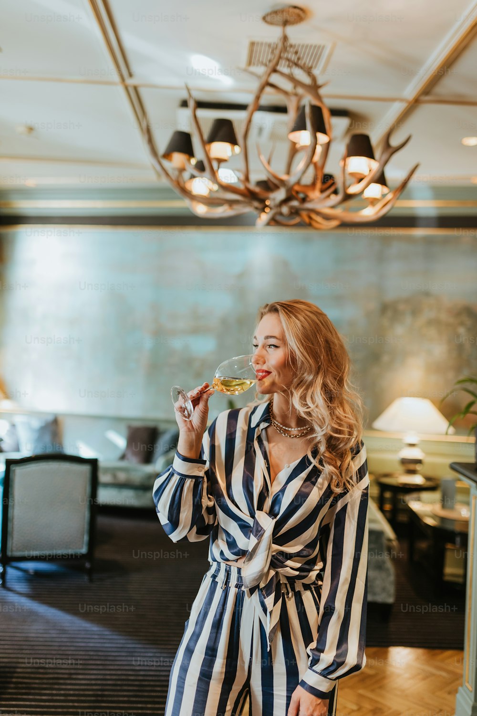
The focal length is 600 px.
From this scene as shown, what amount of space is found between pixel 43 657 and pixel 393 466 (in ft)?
13.5

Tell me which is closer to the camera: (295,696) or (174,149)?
(295,696)

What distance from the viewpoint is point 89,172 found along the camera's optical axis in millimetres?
6133

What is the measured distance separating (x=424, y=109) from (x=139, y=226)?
350 cm

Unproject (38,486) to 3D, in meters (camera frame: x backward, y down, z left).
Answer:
(-3.91, 0.83, 1.29)

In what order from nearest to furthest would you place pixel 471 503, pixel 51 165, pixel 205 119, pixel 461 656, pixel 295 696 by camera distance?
pixel 295 696, pixel 471 503, pixel 461 656, pixel 205 119, pixel 51 165

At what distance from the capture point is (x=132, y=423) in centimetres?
648

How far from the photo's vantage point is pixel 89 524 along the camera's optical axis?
4.01 metres

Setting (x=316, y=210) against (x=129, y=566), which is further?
(x=129, y=566)

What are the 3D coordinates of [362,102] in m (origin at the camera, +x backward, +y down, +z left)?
(-4.04, -1.70, -0.83)

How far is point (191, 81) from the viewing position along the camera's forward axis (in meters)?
3.83

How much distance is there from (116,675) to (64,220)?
5.15m

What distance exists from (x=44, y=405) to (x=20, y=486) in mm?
3058

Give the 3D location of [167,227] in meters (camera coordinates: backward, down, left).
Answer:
(-6.61, -1.42, 0.77)

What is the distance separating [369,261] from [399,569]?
3.11 m

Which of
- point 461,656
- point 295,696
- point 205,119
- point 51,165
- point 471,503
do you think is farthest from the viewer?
point 51,165

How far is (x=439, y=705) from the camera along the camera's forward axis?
8.97 ft

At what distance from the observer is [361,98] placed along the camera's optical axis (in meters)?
3.96

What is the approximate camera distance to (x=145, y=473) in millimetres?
5648

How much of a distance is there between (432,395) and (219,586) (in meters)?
5.13

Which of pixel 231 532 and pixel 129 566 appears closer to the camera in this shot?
pixel 231 532

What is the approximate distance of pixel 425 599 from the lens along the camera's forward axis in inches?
156

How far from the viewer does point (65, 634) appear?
128 inches
